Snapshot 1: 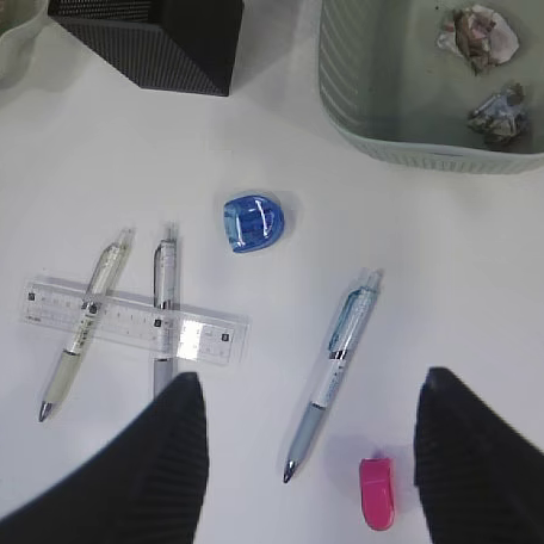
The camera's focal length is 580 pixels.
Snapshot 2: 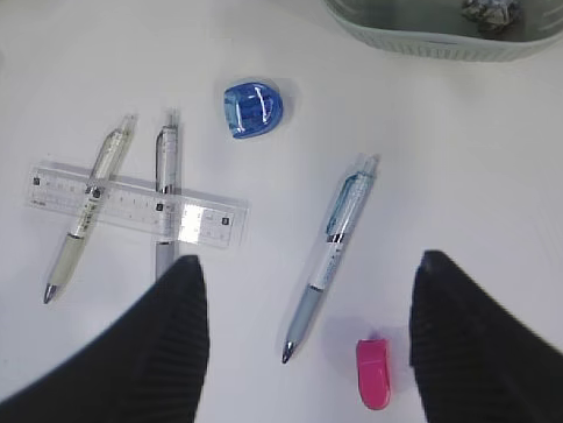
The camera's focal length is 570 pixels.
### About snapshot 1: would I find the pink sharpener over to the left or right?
right

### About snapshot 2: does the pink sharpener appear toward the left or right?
right

